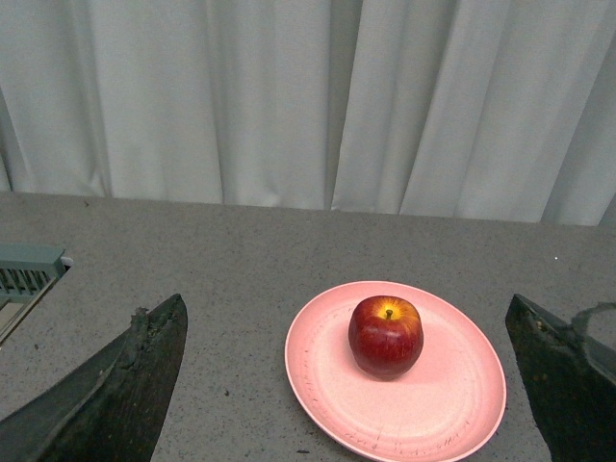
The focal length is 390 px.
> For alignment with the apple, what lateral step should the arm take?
Right: 6.5 cm
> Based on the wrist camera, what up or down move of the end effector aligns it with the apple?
Down: 19.4 cm
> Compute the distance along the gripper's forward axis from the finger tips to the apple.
19.1 cm
